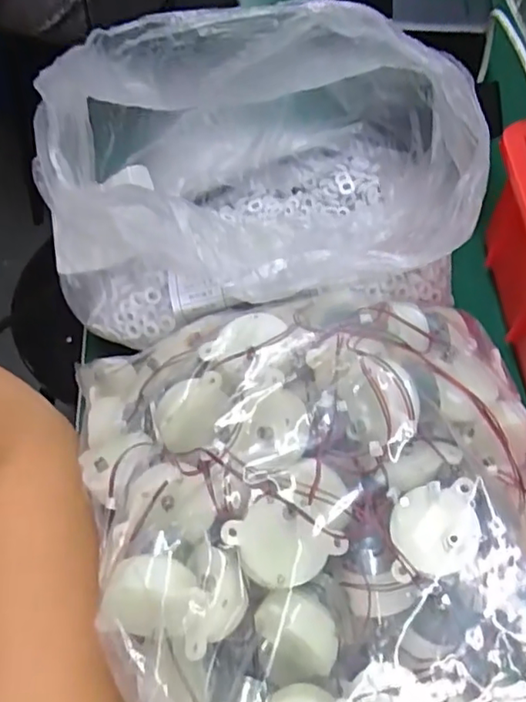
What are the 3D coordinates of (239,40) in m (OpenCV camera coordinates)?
(-0.008, -0.113, 0.214)

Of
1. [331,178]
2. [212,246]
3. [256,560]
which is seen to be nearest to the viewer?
[256,560]

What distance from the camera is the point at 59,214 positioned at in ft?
1.027

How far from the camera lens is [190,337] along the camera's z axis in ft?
0.906

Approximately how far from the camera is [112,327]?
32.8 centimetres

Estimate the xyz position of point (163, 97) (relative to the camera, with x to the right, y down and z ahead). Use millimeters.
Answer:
(-39, -101, 235)

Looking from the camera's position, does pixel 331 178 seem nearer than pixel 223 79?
No

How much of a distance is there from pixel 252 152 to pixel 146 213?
0.092m

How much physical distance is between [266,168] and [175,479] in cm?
21.2

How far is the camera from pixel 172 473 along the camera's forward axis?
0.708ft

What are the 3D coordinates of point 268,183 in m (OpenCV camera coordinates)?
(0.003, -0.101, 0.355)

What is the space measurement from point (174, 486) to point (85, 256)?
0.520 ft

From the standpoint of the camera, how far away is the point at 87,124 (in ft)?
1.050

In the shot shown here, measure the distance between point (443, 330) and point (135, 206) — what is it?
0.155m

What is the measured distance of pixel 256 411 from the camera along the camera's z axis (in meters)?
0.215

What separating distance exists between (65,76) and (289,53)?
0.088 metres

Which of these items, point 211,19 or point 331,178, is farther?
point 331,178

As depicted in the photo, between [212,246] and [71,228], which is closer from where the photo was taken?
[212,246]

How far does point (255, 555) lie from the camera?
20.8cm

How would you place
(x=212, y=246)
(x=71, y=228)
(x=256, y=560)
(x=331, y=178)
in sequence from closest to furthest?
(x=256, y=560) → (x=212, y=246) → (x=71, y=228) → (x=331, y=178)

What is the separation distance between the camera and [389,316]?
24.4 centimetres

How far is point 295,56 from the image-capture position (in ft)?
0.772

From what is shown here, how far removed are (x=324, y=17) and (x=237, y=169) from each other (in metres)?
0.144
